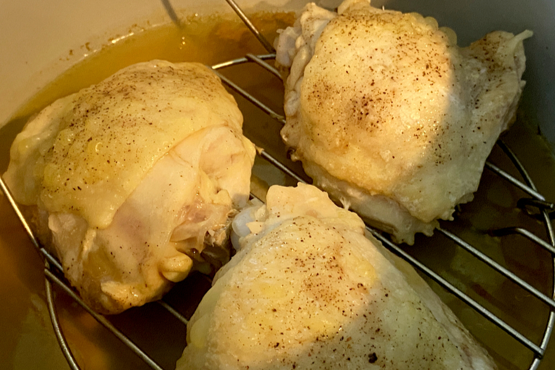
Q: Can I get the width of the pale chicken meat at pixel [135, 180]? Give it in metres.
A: Approximately 0.095 metres
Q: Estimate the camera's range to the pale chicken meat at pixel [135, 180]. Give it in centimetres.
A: Approximately 24.3 centimetres
